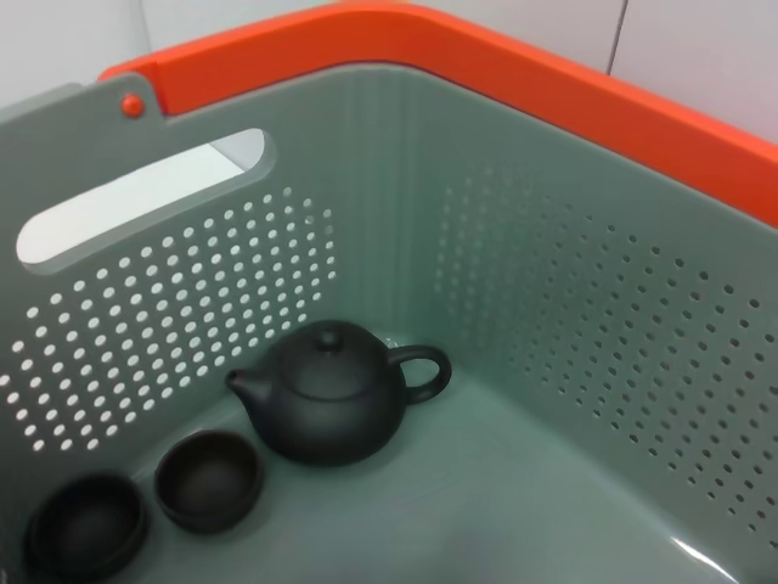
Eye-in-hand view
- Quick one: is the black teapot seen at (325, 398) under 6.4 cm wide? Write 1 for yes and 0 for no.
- 0
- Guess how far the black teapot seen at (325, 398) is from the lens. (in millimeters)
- 365 mm
